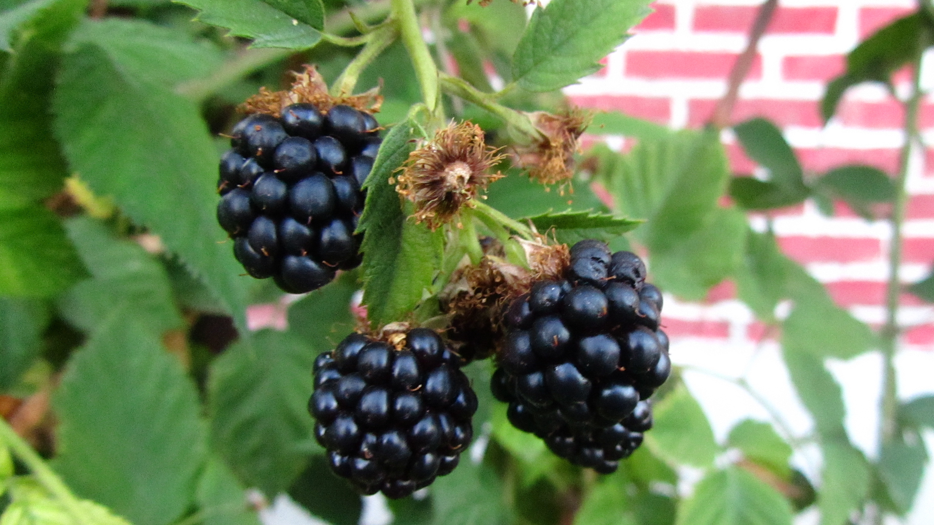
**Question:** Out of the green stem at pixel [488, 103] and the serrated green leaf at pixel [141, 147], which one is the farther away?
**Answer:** serrated green leaf

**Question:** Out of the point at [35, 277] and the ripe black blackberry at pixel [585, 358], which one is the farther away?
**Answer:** point at [35, 277]

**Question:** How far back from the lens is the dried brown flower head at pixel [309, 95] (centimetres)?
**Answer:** 11.2

